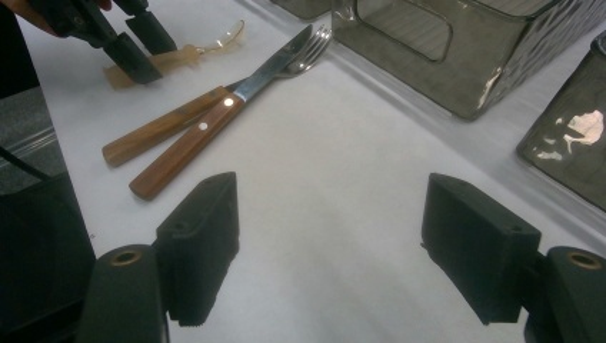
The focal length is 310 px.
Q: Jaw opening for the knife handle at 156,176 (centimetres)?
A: 1.6 cm
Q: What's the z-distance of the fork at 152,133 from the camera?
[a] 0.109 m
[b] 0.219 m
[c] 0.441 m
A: [b]
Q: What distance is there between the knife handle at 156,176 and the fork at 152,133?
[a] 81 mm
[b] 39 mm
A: [b]
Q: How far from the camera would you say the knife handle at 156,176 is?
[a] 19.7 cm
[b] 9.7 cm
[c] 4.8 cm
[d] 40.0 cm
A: [a]
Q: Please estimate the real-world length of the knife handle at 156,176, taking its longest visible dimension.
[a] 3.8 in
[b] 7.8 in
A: [a]
